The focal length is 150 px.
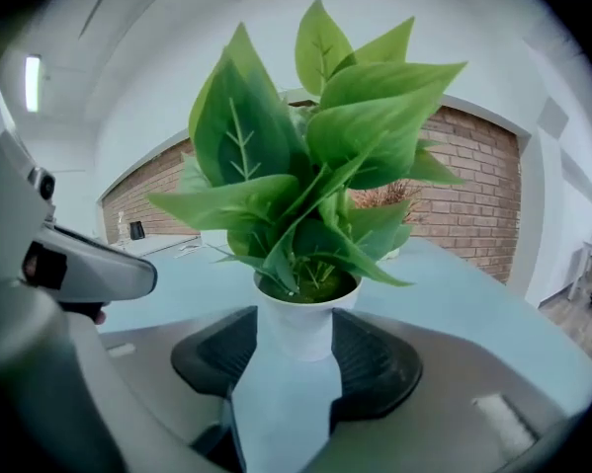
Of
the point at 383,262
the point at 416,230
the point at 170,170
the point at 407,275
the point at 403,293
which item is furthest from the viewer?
the point at 170,170

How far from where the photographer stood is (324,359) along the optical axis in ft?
0.416

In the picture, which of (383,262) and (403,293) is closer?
(403,293)

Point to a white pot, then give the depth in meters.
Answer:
(296, 319), 0.109 meters

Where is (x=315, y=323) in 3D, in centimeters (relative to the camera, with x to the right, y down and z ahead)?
(1.7, 7.3, 11.4)

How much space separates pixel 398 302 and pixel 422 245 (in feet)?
1.286

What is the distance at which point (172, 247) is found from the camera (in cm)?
58.5

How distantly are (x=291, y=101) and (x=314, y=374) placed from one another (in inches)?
34.11

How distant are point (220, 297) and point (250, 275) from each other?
0.091m

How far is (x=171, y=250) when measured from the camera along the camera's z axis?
21.20 inches

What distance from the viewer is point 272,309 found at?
118 millimetres

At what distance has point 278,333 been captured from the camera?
0.425 ft

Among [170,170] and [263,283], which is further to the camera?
[170,170]

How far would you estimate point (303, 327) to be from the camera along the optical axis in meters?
0.111

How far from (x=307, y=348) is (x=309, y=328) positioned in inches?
1.23

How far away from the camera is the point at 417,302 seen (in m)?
0.188

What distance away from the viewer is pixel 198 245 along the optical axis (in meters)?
0.601

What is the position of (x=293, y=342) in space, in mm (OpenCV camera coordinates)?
(-3, 99, 123)
